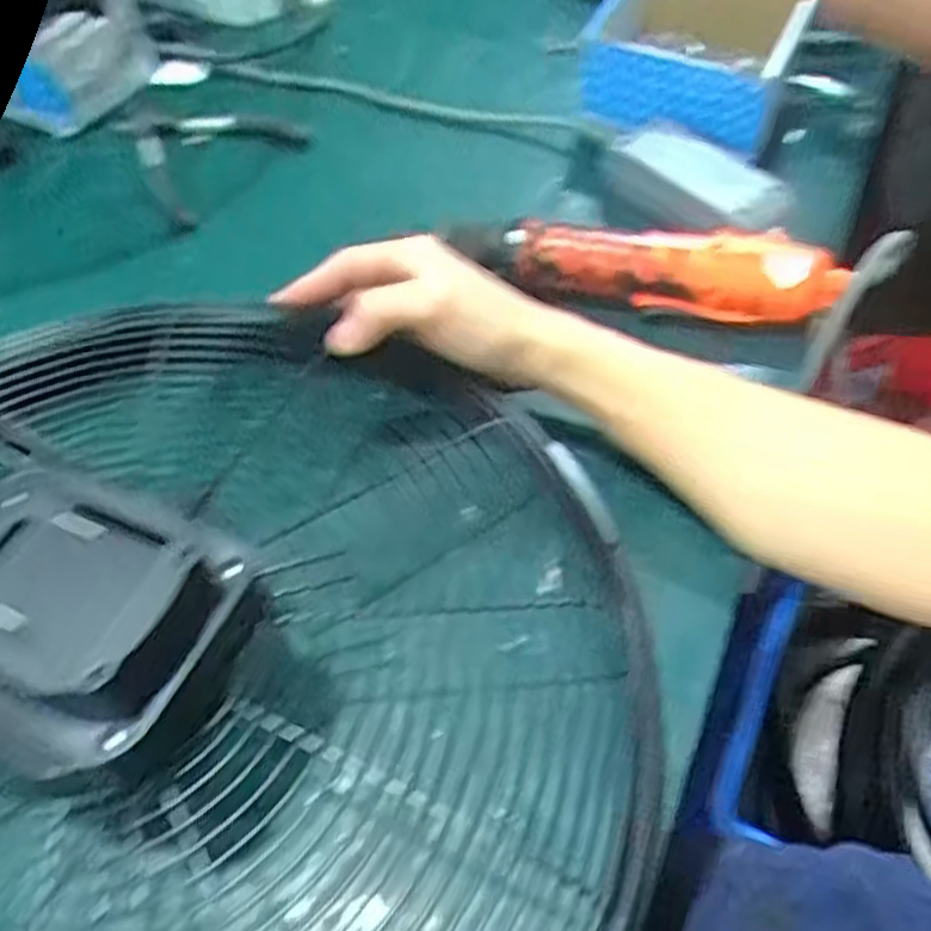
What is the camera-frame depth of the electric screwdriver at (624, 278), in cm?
51.1
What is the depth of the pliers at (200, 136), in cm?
63.3
